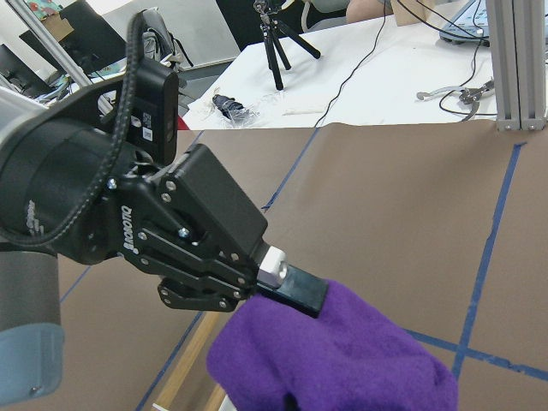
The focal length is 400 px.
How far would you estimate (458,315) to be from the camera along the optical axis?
1.584 feet

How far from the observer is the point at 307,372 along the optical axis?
18.2cm

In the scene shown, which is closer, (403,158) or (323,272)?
(323,272)

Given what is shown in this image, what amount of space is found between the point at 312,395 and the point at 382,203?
0.516 m

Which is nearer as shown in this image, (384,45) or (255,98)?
(384,45)

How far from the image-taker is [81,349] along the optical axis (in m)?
0.755

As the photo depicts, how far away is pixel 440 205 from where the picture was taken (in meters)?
0.602

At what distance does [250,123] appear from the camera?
1257mm

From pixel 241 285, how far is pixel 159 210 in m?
0.061

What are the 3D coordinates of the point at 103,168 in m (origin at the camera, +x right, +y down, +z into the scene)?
(-0.089, -0.019, 0.206)

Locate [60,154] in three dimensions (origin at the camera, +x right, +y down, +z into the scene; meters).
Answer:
(-0.115, -0.027, 0.212)

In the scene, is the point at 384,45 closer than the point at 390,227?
No

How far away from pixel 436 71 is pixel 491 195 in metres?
0.552

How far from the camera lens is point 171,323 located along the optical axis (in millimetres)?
695

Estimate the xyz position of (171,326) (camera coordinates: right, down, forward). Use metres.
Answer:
(-0.180, 0.213, 0.689)

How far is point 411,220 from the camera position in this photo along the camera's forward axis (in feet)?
1.996

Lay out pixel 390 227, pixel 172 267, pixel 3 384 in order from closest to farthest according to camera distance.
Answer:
1. pixel 172 267
2. pixel 3 384
3. pixel 390 227

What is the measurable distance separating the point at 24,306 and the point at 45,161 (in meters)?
0.124

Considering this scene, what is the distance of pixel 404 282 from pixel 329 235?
0.157m

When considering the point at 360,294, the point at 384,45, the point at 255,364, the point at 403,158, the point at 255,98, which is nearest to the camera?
the point at 255,364

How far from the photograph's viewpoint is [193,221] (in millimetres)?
209

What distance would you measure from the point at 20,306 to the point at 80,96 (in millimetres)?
152

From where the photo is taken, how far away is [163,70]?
0.237 meters
